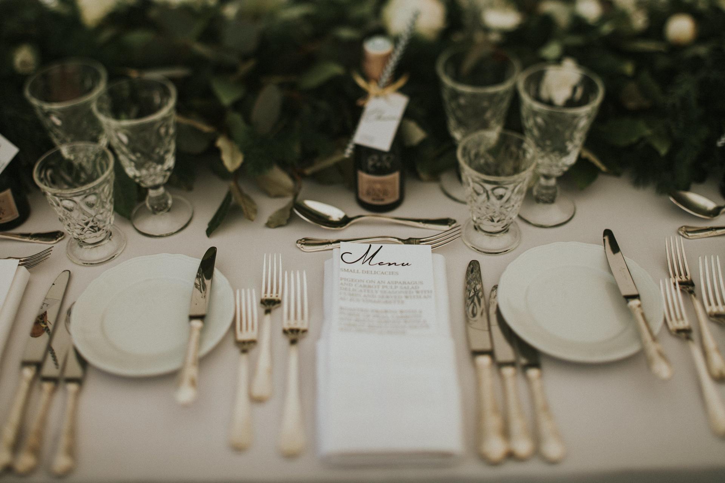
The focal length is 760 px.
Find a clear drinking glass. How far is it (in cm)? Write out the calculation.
Pixel: (555, 132)
Edge pixels: (545, 226), (562, 65)
Size in the image = sqrt((562 - 545)^2 + (226 - 65)^2) = 162 px
Real size: about 18.3 cm
Depth = focal length * real size / size in the image = 760 * 18.3 / 162 = 85.9 cm
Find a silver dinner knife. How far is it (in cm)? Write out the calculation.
Pixel: (483, 368)
Edge pixels: (471, 261), (495, 463)
Size in the image = sqrt((495 - 471)^2 + (463 - 261)^2) = 203 px
Real size: about 18.1 cm
Depth = focal length * real size / size in the image = 760 * 18.1 / 203 = 67.8 cm
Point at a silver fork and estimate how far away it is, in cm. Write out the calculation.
Pixel: (292, 390)
Edge pixels: (290, 456), (298, 270)
Size in the image = sqrt((298 - 290)^2 + (456 - 270)^2) = 186 px
Real size: about 16.5 cm
Depth = focal length * real size / size in the image = 760 * 16.5 / 186 = 67.4 cm
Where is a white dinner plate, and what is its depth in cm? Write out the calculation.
Pixel: (575, 303)
Edge pixels: (499, 281), (659, 327)
Size in the image = sqrt((659 - 499)^2 + (327 - 281)^2) = 166 px
Real size: about 15.9 cm
Depth = focal length * real size / size in the image = 760 * 15.9 / 166 = 72.8 cm
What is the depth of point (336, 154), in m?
0.889
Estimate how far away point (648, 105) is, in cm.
90.3
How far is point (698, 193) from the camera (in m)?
0.865
